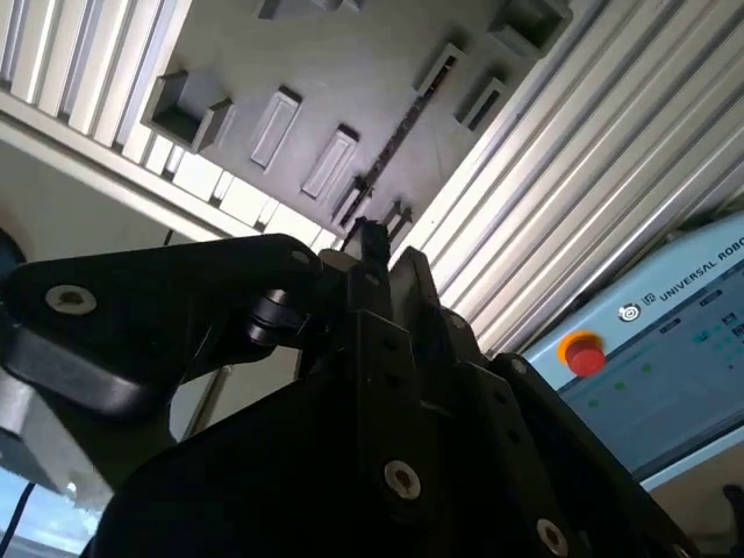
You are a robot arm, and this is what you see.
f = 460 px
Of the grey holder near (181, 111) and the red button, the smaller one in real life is the red button.
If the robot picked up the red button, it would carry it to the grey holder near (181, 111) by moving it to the left in the frame.
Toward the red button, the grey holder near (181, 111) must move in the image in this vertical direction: down.
